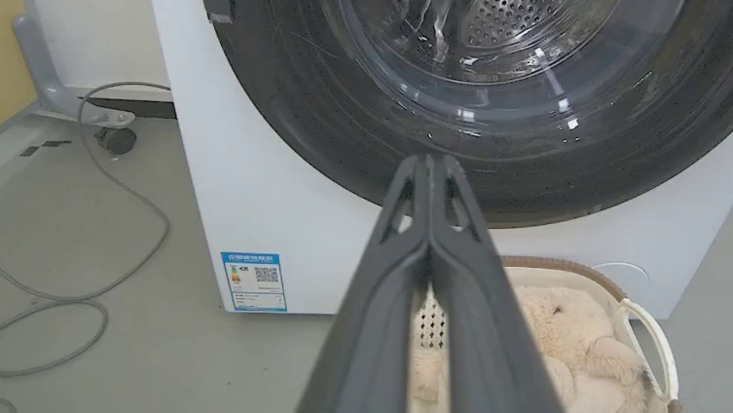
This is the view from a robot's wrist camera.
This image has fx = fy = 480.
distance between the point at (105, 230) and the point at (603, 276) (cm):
82.7
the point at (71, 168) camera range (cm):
106.7
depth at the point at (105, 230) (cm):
92.1
